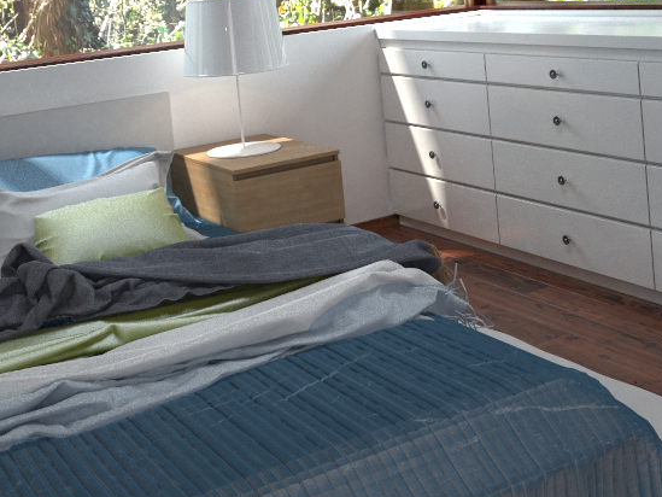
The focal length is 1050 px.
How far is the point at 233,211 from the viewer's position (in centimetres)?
372

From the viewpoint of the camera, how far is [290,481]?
2.01 meters

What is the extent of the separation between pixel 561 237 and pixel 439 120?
772mm

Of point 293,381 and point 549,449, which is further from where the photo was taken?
point 293,381

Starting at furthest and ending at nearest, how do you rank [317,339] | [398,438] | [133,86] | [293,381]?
[133,86] → [317,339] → [293,381] → [398,438]

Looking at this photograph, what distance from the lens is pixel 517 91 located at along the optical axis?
3824mm

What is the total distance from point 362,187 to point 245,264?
191 centimetres

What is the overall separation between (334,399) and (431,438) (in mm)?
253

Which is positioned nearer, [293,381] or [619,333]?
[293,381]

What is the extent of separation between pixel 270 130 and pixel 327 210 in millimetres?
680

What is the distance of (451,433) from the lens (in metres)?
2.16

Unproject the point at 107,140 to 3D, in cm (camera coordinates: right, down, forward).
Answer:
(-85, -41, 402)

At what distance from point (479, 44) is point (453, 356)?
1.85 meters

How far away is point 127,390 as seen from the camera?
2.37 meters

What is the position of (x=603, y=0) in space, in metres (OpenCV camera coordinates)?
(1.15, -1.02, 4.30)

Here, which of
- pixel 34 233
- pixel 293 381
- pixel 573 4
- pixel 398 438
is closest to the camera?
pixel 398 438

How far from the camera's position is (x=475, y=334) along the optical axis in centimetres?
259

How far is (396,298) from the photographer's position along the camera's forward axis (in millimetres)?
2718

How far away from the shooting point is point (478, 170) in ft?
13.6

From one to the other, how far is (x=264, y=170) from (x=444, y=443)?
1.78 m

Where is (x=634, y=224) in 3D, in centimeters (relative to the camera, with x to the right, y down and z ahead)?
(99, -8, 350)

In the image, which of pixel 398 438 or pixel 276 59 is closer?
pixel 398 438

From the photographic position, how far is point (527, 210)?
3943 millimetres
